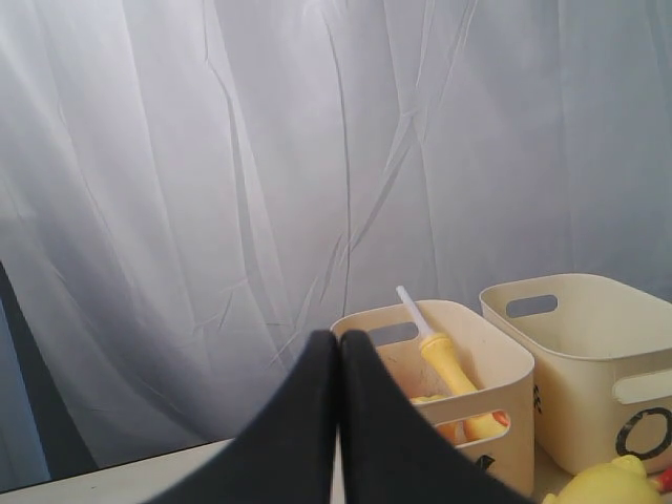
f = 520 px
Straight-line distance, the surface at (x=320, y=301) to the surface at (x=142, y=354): 32.4 centimeters.
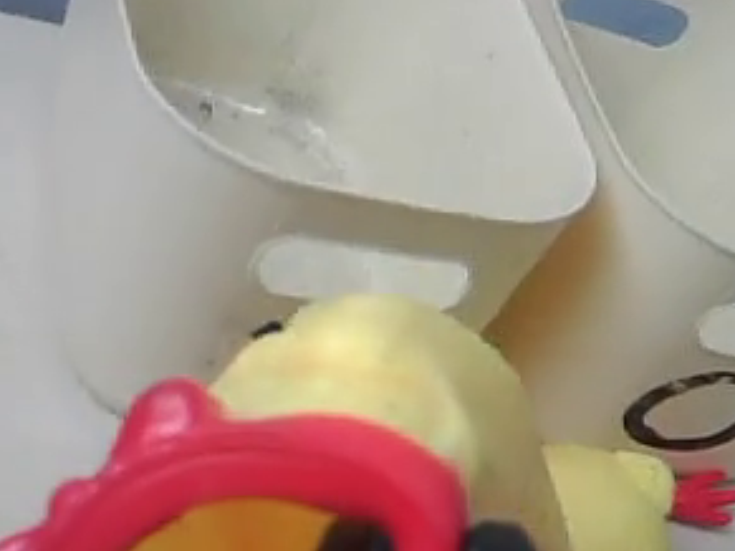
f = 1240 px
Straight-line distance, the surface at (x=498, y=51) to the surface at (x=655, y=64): 18.7 centimeters.
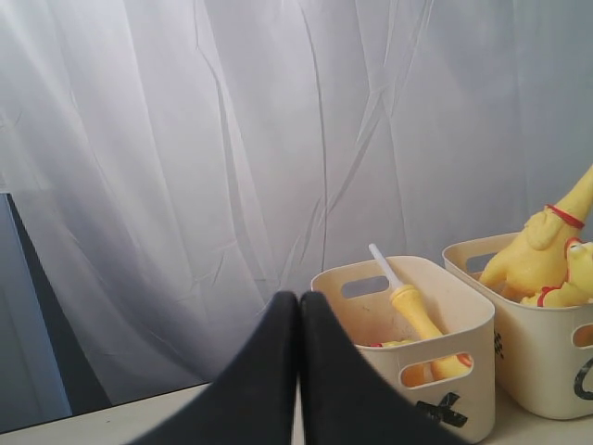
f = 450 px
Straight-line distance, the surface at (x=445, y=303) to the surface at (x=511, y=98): 44.3 centimeters.
